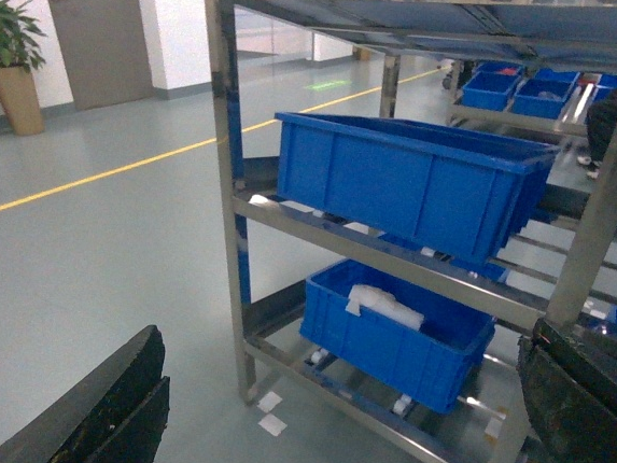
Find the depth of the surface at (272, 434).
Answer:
The camera is 1177 mm from the surface at (272, 434).
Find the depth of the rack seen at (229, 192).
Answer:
The camera is 912 mm from the rack seen at (229, 192).
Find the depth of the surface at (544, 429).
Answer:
The camera is 92 mm from the surface at (544, 429).
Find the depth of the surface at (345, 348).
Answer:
The camera is 1049 mm from the surface at (345, 348).
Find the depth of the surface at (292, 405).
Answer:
The camera is 1261 mm from the surface at (292, 405).
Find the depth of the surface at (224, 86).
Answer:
The camera is 814 mm from the surface at (224, 86).
